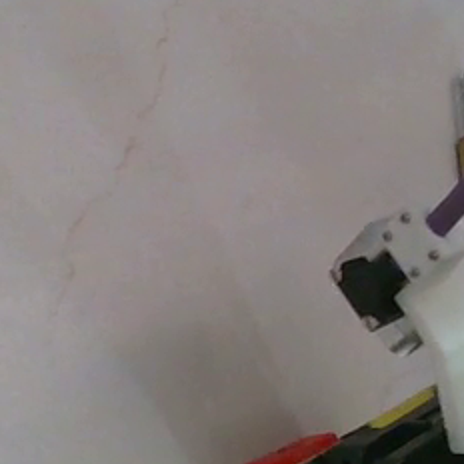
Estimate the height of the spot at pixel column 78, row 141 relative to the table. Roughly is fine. Around 0 mm.
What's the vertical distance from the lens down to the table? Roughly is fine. Around 284 mm.
